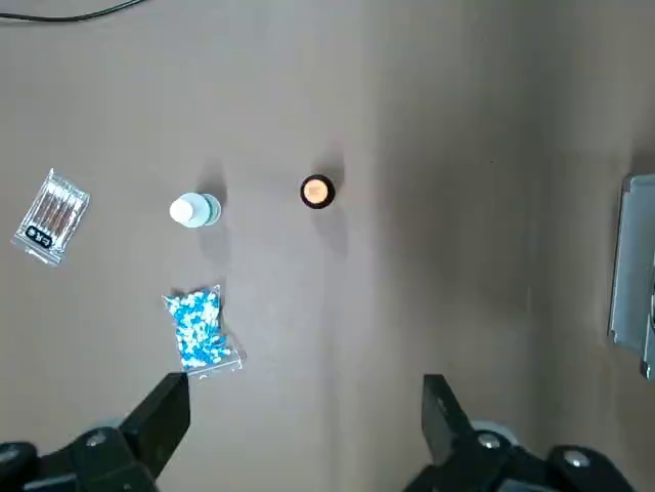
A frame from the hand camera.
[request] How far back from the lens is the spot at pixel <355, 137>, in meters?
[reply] 0.571 meters from the camera.
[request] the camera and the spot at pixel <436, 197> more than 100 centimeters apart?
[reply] No
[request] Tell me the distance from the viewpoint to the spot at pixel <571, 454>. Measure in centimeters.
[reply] 9.0 centimeters or so.
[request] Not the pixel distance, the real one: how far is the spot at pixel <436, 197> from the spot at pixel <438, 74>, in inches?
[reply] That's roughly 6.8 inches.
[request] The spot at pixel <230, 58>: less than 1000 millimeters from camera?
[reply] Yes
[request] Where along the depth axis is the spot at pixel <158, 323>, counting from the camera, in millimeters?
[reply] Maybe 611 millimeters.
